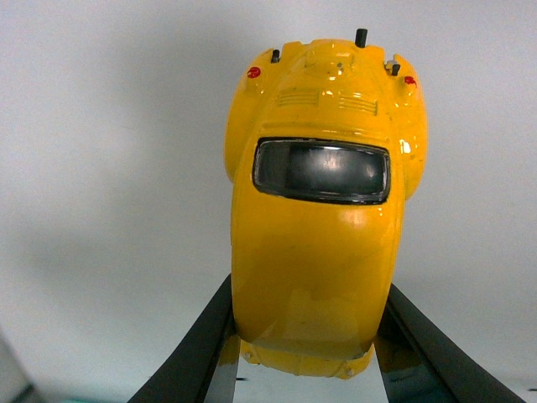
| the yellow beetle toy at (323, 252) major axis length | 8.3 centimeters |
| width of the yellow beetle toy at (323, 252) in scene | 3.5 centimeters |
